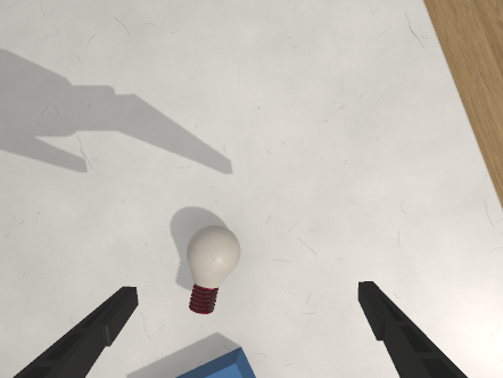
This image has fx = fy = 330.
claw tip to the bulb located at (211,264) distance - 75 mm
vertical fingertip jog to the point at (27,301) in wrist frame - Down 68 mm
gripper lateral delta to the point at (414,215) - Right 106 mm
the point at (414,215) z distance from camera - 219 mm
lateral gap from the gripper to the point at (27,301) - Left 169 mm
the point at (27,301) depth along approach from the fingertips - 101 mm
